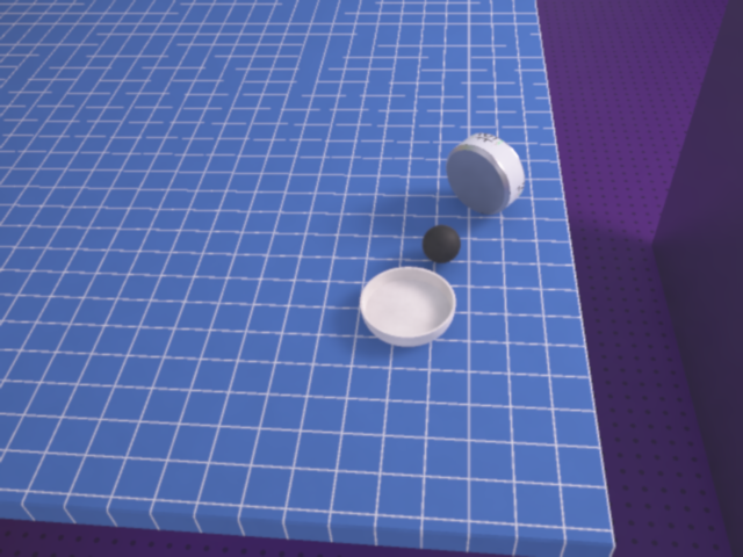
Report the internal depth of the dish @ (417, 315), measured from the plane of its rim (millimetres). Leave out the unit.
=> 14
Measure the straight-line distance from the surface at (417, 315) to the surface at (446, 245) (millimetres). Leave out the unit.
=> 79
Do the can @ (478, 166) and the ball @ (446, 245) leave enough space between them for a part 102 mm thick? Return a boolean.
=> false
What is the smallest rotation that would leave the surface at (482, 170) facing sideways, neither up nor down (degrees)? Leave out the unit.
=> 0
